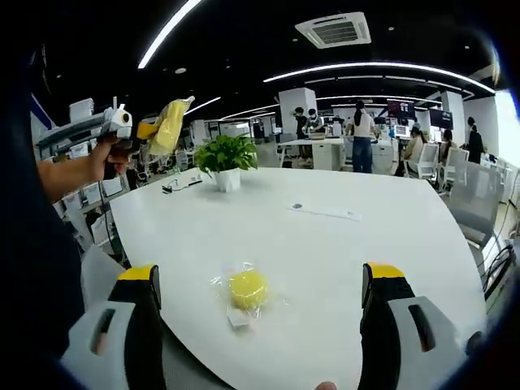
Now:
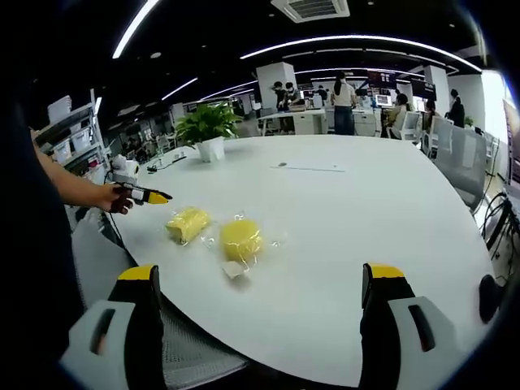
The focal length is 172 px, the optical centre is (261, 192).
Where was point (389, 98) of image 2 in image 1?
[407, 129]
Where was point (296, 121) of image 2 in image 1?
[315, 150]
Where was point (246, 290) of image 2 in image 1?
[250, 340]
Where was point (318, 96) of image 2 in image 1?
[337, 124]
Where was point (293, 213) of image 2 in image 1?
[302, 266]
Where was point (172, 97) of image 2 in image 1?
[194, 113]
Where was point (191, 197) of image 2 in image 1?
[203, 232]
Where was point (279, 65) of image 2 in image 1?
[301, 90]
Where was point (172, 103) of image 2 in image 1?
[194, 119]
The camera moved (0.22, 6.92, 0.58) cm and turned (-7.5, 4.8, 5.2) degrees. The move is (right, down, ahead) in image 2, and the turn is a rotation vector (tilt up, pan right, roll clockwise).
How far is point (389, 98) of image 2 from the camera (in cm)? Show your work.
Same point in image 1: (407, 129)
Lens distortion: too large to triangulate
Estimated depth ≈ 213.9 cm
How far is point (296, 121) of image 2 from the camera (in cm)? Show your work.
Same point in image 1: (315, 150)
Lens distortion: too large to triangulate
Estimated depth ≈ 314.6 cm
